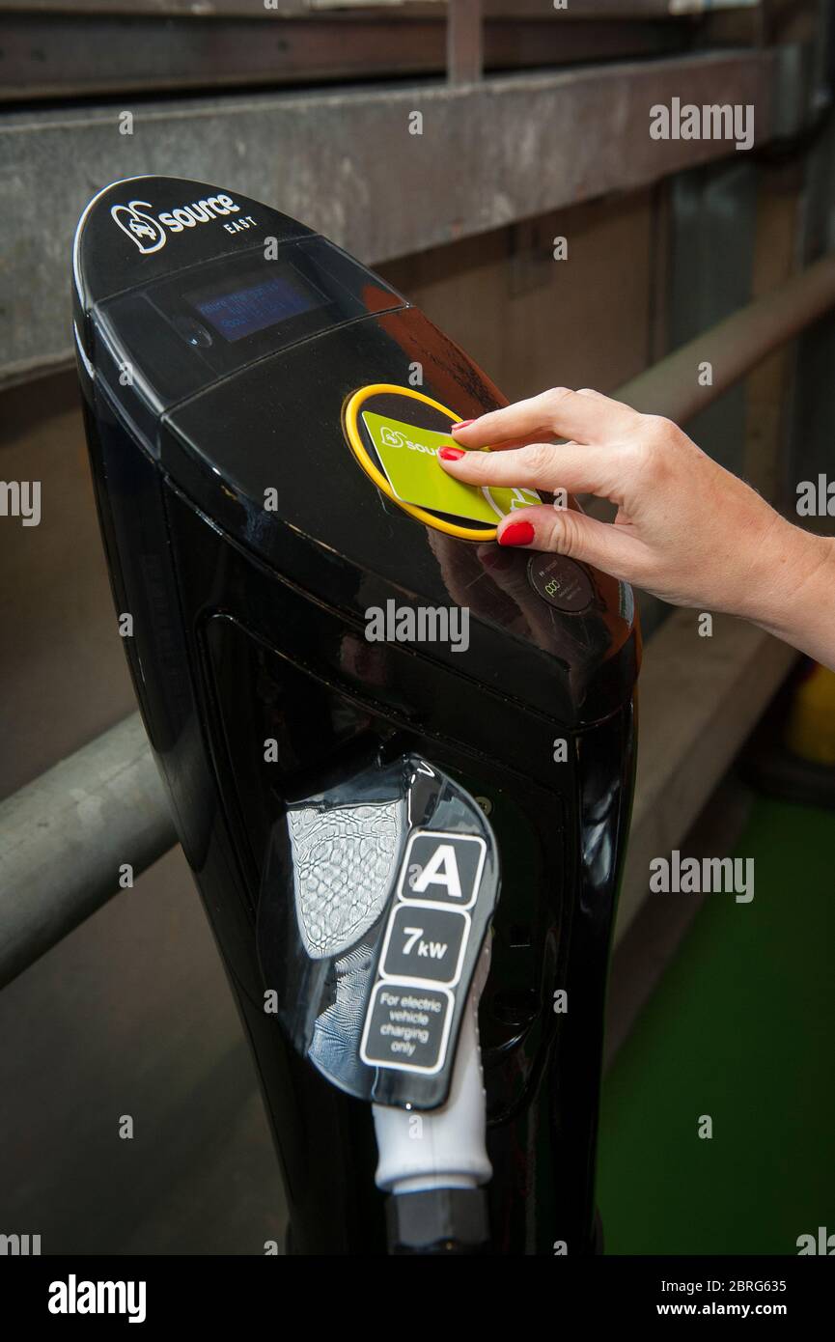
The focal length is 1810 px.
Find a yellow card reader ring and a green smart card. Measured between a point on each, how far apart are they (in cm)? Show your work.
Yellow card reader ring: pixel (414, 464), depth ≈ 85.7 cm
Green smart card: pixel (431, 477), depth ≈ 86.3 cm
Difference in the image plane ≈ 1.0 cm
Depth difference = 86.3 - 85.7 = 0.6 cm
Distance = √(difference in the image plane² + depth difference²) = √(1.0² + 0.6²) = 1.2 cm
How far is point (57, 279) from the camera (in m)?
1.161
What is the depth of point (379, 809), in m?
0.827
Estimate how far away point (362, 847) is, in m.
0.822
